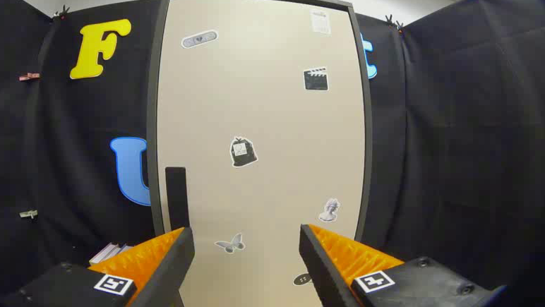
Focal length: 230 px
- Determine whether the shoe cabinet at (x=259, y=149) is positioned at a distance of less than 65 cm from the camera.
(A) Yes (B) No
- A
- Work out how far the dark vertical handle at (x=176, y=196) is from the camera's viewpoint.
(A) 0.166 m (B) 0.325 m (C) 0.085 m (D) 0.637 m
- B
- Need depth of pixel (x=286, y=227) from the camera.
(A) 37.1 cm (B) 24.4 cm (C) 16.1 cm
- A
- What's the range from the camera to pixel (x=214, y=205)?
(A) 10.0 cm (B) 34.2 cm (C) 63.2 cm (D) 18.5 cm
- B
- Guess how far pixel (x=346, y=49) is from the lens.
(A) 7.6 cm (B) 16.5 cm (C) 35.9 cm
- C
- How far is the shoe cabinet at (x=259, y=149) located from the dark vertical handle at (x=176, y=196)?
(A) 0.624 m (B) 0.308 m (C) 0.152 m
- C
